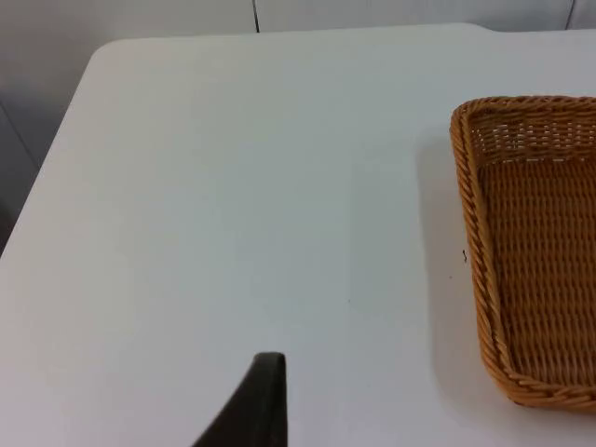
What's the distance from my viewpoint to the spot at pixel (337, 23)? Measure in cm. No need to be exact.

73 centimetres

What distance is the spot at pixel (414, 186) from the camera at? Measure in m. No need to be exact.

0.55 metres

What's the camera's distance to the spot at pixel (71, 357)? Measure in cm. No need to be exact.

45 centimetres

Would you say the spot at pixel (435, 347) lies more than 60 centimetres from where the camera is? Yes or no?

No

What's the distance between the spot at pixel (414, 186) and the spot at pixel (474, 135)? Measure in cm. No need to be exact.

7 centimetres

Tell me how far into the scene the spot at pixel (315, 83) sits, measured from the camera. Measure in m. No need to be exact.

0.67 metres

